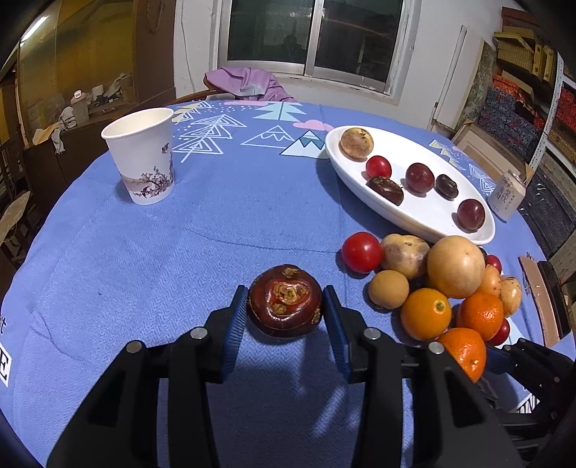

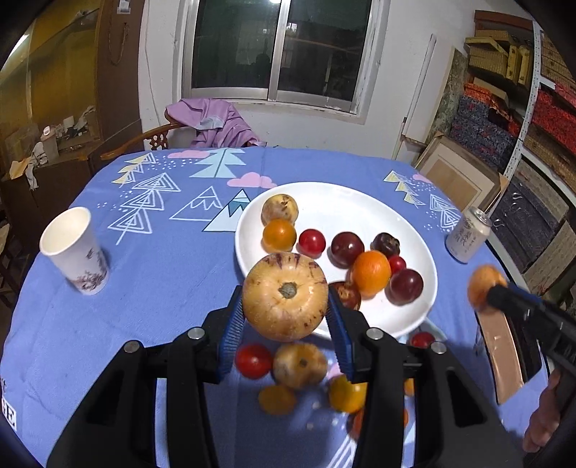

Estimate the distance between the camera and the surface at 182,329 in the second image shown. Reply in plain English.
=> The surface at 182,329 in the second image shown is at a depth of 18.3 cm.
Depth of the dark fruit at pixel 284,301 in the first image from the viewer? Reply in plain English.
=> The dark fruit at pixel 284,301 in the first image is at a depth of 10.7 cm.
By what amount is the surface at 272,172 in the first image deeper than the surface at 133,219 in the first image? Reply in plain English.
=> Seen from the camera, the surface at 272,172 in the first image lies further off than the surface at 133,219 in the first image by about 7.2 cm.
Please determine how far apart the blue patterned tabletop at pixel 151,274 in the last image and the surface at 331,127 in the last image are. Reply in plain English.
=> Taking depth into account, the blue patterned tabletop at pixel 151,274 in the last image and the surface at 331,127 in the last image are 130.9 cm apart.
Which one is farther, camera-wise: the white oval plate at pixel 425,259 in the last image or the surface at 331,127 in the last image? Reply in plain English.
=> Of the pair the white oval plate at pixel 425,259 in the last image and the surface at 331,127 in the last image, the one farther out is the surface at 331,127 in the last image.
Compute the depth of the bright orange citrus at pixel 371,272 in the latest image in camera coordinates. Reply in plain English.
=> The camera is separated from the bright orange citrus at pixel 371,272 in the latest image by 20.6 cm.
